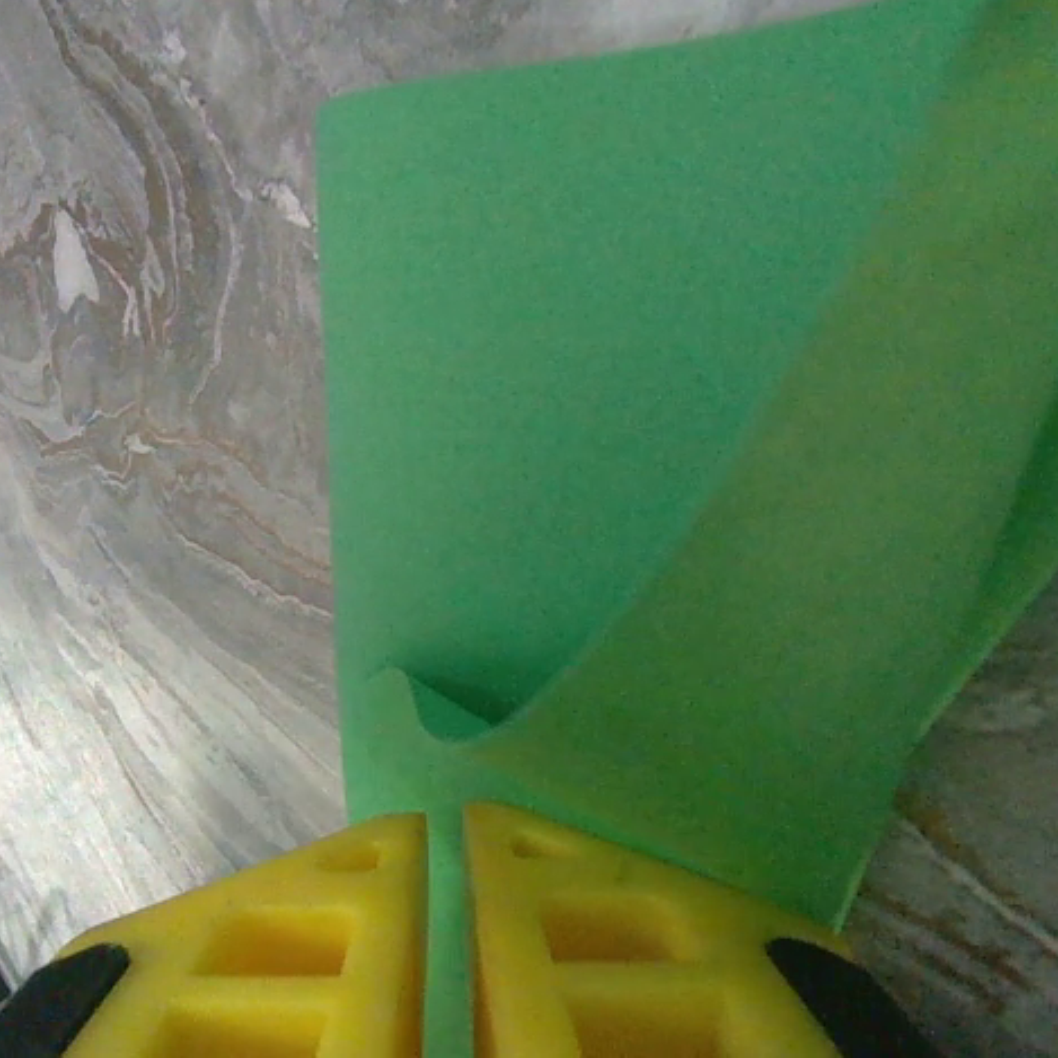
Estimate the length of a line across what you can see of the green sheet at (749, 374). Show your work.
Physical size: about 6.3 cm
Edge pixels: (734, 36), (773, 901)
Size in the image = sqrt((773 - 734)^2 + (901 - 36)^2) = 866 px
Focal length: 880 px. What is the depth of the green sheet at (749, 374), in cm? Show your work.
Distance from the camera = focal length * physical size / size in the image = 880 * 6.3 / 866 = 6.4 cm
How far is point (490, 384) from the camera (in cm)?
8.0
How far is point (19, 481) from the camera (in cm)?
22.0
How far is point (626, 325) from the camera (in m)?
0.068
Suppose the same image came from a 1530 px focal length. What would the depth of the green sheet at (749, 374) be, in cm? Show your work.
Distance from the camera = focal length * physical size / size in the image = 1530 * 6.3 / 866 = 11.1 cm
